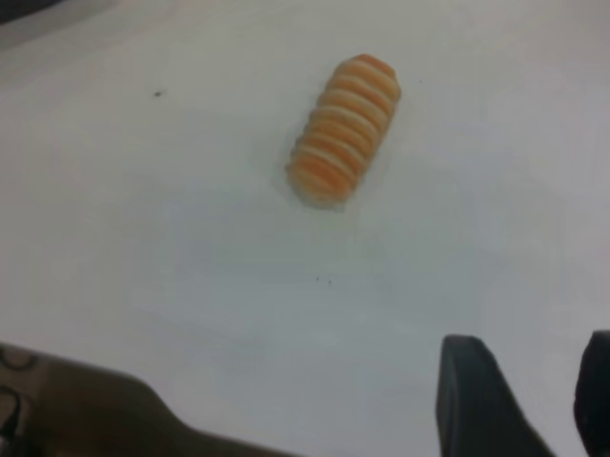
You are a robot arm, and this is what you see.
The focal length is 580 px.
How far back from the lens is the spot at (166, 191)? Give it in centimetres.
47.7
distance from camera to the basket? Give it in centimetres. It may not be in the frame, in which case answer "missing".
missing
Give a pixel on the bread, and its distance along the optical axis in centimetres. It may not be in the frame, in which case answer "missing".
(344, 129), 46.0 cm
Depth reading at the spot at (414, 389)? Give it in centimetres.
41.7
